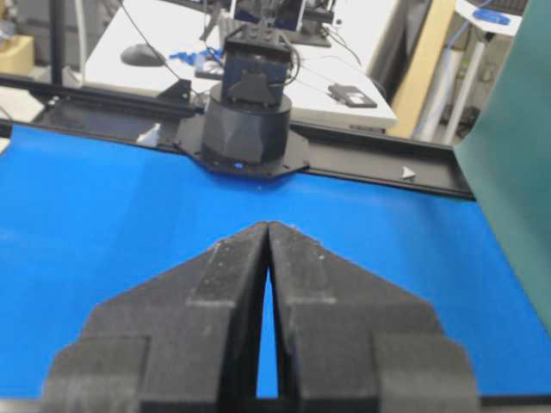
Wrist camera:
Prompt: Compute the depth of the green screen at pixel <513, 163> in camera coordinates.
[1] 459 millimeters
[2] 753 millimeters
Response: 2

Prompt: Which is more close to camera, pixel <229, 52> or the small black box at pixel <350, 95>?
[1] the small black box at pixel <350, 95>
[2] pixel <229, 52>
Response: 2

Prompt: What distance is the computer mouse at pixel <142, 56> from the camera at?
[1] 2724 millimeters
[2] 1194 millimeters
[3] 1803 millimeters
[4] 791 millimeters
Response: 2

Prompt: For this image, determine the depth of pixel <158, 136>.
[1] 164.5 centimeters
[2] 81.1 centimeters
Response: 2

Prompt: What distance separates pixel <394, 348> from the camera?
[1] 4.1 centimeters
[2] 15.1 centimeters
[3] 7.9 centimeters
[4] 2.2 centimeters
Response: 3

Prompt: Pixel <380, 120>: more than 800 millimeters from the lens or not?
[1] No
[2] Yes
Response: 2

